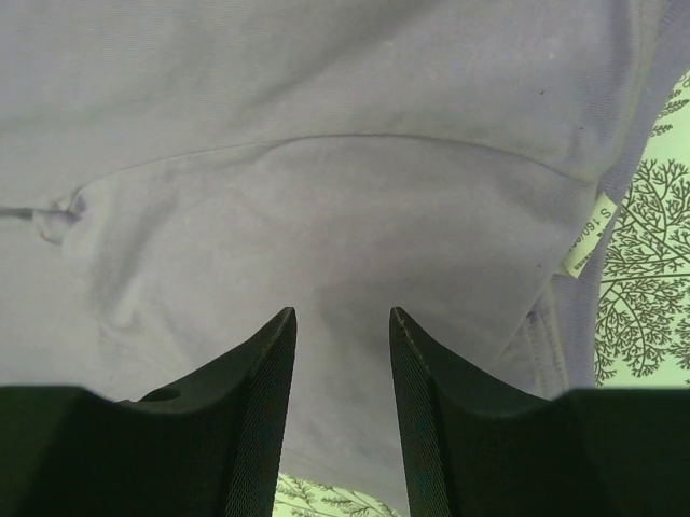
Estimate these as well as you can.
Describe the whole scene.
A greyish-lilac piece of clothing lies loosely spread over a pale green surface printed with dark branching plant patterns. A small pale label sticks out from a seam on the right side of the garment. Two black gripper fingers reach in from the bottom of the view.

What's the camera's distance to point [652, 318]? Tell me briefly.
Point [652, 318] is at a depth of 14.6 centimetres.

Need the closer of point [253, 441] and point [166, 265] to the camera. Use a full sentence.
Between point [253, 441] and point [166, 265], the lens is nearest to point [253, 441].

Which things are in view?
A greyish-lilac garment, its label, a plant-patterned surface and two black gripper fingers.

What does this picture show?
It shows a black two-fingered gripper over a greyish-lilac garment lying on a pale surface with a branching plant print.

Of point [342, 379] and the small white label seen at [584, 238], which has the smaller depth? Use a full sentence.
In the depth comparison of point [342, 379] and the small white label seen at [584, 238], the closer one is the small white label seen at [584, 238].

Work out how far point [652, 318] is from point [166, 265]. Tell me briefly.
Going straight from point [652, 318] to point [166, 265] covers 20.2 centimetres.

